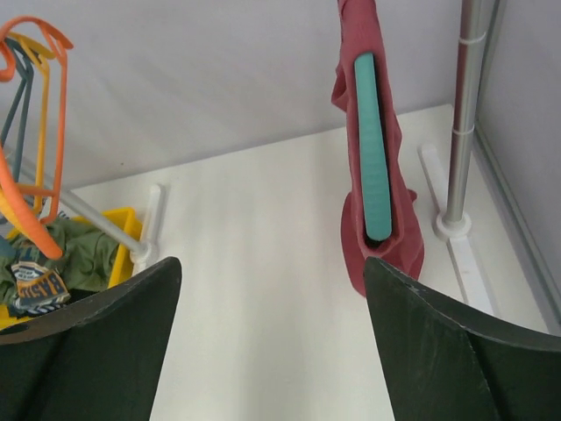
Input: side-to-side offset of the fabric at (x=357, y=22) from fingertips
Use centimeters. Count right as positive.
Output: 4.9
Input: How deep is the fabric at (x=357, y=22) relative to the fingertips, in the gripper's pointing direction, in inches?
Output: 5.2
